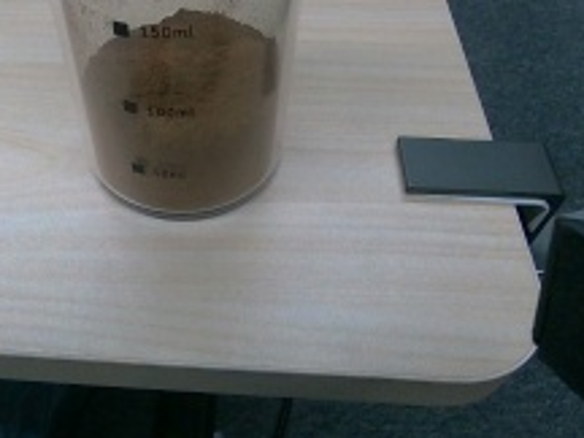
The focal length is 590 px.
camera range to the surface at (509, 125) (mm) ... 1139
the surface at (271, 174) camera distance (mm) ... 172
sensor-to-surface at (255, 209) distance (mm) ... 167
lens-to-surface at (298, 355) distance (mm) ... 143
measured depth of the surface at (12, 158) (mm) ... 169
the surface at (147, 236) z-depth (mm) ... 157
